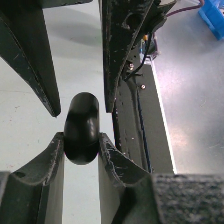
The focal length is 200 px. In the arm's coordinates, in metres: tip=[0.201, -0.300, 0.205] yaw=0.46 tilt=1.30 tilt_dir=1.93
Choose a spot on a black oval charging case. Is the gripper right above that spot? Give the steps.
Black oval charging case: pixel (82, 126)
Spot straight below the gripper: (83, 138)
Offset right in the picture ~ -0.011 m
Offset up in the picture ~ -0.001 m
Picture right, in the arm's axes = (cos(yaw), sin(yaw)) = (cos(0.46), sin(0.46)) = (0.896, 0.444)
Picture up, in the arm's axes = (-sin(yaw), cos(yaw)) = (-0.444, 0.896)
Move = offset right * picture right + offset up * picture up = -0.011 * (0.896, 0.444) + (-0.001) * (-0.444, 0.896) = (-0.009, -0.006) m
Goal = tip + move = (0.201, -0.300) + (-0.009, -0.006) = (0.192, -0.306) m
Length of the move = sqrt((-0.009)**2 + (-0.006)**2) = 0.011 m
Lined up (within 0.02 m)? 0.011 < 0.02, so yes
